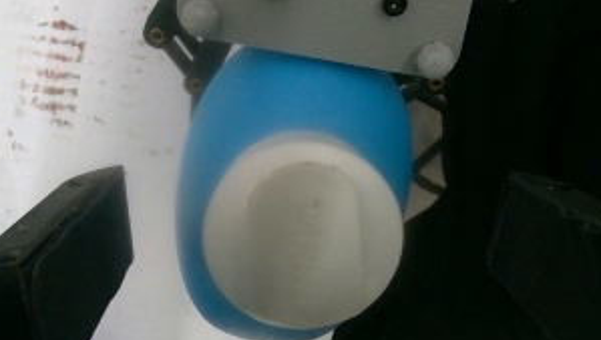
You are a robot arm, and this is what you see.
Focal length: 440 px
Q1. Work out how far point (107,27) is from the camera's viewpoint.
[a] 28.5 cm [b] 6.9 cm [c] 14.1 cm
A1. [a] 28.5 cm

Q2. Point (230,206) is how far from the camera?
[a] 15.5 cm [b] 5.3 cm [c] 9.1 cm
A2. [c] 9.1 cm

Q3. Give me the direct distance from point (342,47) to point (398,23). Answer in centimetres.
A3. 1.2 cm

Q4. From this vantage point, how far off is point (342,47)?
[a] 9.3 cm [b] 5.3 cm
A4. [a] 9.3 cm

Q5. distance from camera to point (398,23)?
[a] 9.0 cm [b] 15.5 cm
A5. [a] 9.0 cm

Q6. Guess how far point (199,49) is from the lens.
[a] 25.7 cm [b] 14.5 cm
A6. [b] 14.5 cm

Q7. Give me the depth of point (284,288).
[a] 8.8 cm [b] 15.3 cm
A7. [a] 8.8 cm

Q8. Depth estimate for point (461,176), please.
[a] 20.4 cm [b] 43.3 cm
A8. [b] 43.3 cm

